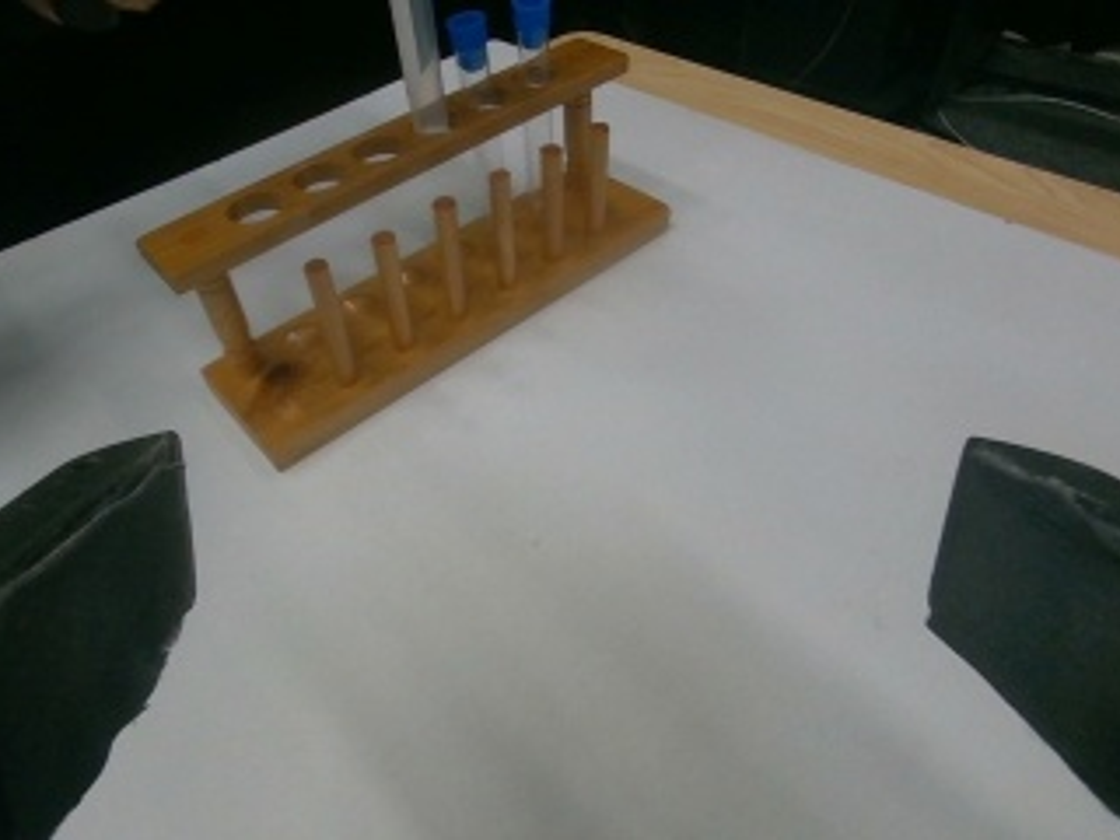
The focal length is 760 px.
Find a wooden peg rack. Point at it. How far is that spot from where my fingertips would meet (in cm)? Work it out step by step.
Where the fingertips would meet: at (541, 463), depth ~ 11.2 cm
Wooden peg rack: at (306, 376), depth ~ 33.1 cm
Forward = object depth - fingertip depth = 33.1 - 11.2 = 21.9 cm
Right of the fingertips ~ -8.5 cm
Down from the fingertips ~ -2.5 cm
Total distance = sqrt(forward**2 + right**2 + down**2) = sqrt(21.9**2 + (-8.5)**2 + (-2.5)**2) = 23.6 cm
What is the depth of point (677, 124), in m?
0.483
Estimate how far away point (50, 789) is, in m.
0.063
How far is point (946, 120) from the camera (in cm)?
163.0
